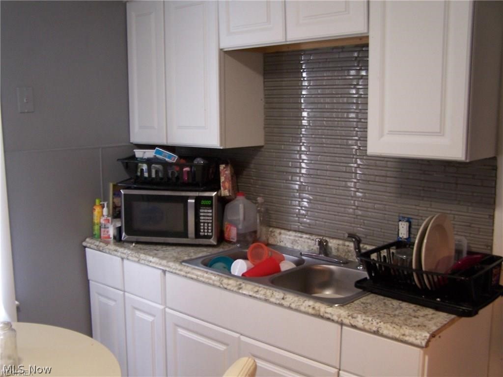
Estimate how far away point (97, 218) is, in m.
2.88
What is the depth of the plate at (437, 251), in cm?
200.2
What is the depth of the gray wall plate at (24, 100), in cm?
257.8
